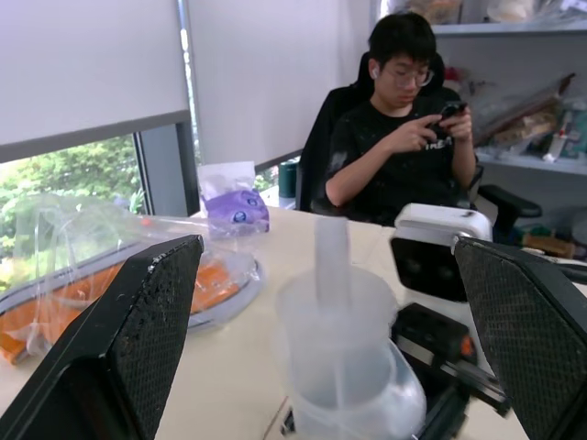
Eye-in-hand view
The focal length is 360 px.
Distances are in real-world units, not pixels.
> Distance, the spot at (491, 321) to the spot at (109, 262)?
375 millimeters
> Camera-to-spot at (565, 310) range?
61 millimeters
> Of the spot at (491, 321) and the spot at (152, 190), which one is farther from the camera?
the spot at (152, 190)
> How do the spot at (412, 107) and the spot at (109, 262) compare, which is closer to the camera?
the spot at (109, 262)
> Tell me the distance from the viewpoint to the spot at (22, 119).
679 millimeters
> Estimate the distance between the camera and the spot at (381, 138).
1063 millimeters
